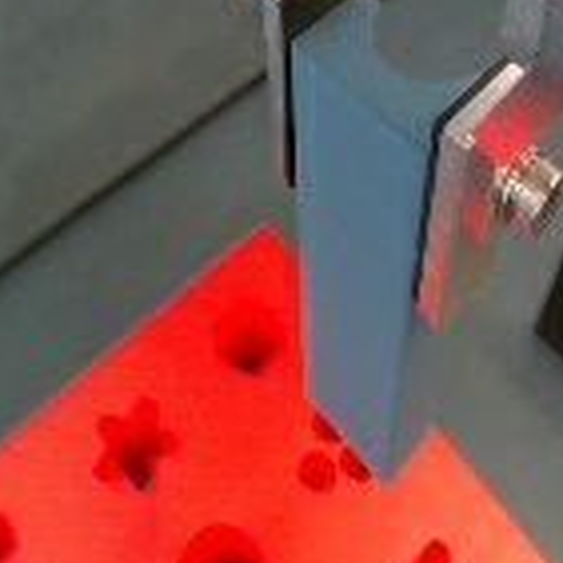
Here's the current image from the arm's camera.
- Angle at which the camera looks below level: 51 degrees
